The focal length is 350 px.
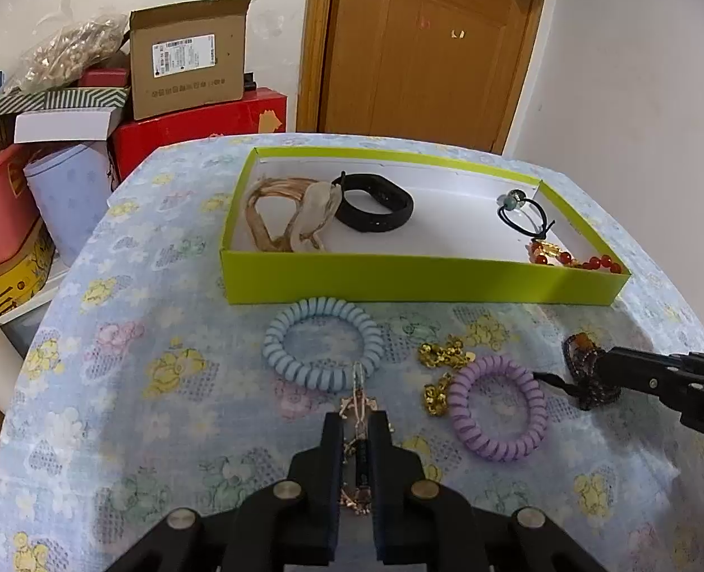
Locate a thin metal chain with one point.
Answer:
(358, 396)

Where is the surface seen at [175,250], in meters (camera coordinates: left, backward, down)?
(0.113, -0.202, -0.026)

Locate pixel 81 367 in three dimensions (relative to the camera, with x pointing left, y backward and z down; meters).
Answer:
(0.136, -0.130, 0.035)

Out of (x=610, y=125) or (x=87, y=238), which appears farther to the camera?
(x=610, y=125)

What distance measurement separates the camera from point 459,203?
0.29 meters

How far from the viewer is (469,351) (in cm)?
16.6

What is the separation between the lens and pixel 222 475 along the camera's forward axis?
0.350 ft

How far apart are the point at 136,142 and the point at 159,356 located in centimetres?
65.7

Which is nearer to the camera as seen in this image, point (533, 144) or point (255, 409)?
point (255, 409)

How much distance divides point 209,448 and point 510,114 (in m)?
1.53

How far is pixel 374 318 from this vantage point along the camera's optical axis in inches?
6.89

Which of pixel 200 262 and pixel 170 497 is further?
pixel 200 262

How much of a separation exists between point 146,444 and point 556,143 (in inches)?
60.96

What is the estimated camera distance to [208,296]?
0.17 meters

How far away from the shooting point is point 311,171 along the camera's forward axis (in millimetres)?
279

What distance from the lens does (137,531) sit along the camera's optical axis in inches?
3.24

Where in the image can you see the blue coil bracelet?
(323, 343)

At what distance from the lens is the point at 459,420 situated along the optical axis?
13.0 cm

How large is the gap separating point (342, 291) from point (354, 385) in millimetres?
53
